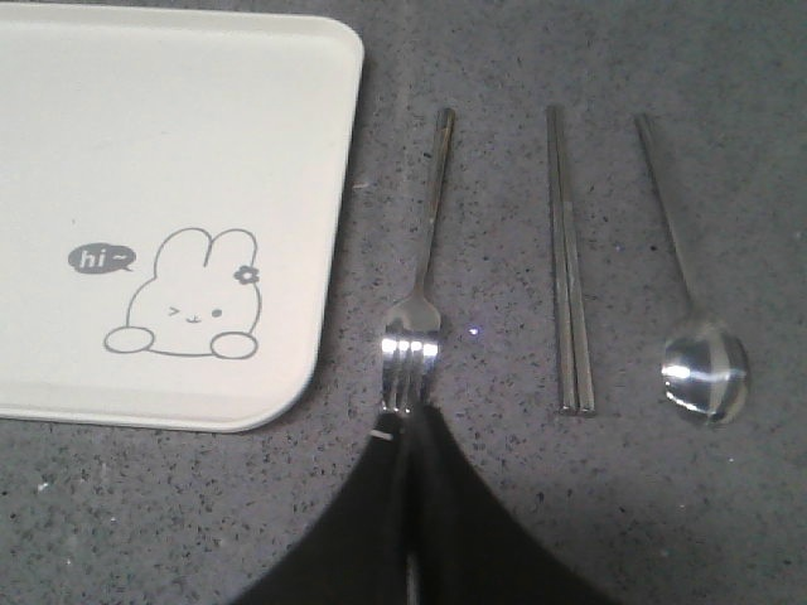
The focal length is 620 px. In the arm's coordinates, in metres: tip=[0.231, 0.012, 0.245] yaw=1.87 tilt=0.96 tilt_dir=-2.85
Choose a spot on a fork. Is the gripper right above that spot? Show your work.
Fork: at (410, 343)
Going straight down, the gripper lands at: (417, 584)
Gap right in the picture: about -0.001 m
Gap up in the picture: about 0.096 m
Picture right, in the arm's axes = (cos(yaw), sin(yaw)) = (cos(1.87), sin(1.87)) = (-0.295, 0.956)
Picture up, in the arm's axes = (-sin(yaw), cos(yaw)) = (-0.956, -0.295)
Move = gap right * picture right + gap up * picture up = -0.001 * (-0.295, 0.956) + 0.096 * (-0.956, -0.295) = (-0.091, -0.029) m
New position = tip + move = (0.231, 0.012) + (-0.091, -0.029) = (0.140, -0.017) m
Distance to move = sqrt((-0.091)^2 + (-0.029)^2) = 0.096 m
Lined up (within 0.02 m)? 0.096 >= 0.02, so no
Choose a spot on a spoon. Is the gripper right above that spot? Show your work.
Spoon: at (704, 364)
Going straight down, the gripper lands at: (417, 584)
Gap right in the picture: about 0.127 m
Gap up in the picture: about 0.084 m
Picture right, in the arm's axes = (cos(yaw), sin(yaw)) = (cos(1.87), sin(1.87)) = (-0.295, 0.956)
Picture up, in the arm's axes = (-sin(yaw), cos(yaw)) = (-0.956, -0.295)
Move = gap right * picture right + gap up * picture up = 0.127 * (-0.295, 0.956) + 0.084 * (-0.956, -0.295) = (-0.118, 0.097) m
New position = tip + move = (0.231, 0.012) + (-0.118, 0.097) = (0.113, 0.109) m
Distance to move = sqrt((-0.118)^2 + 0.097^2) = 0.153 m
Lined up (within 0.02 m)? 0.153 >= 0.02, so no
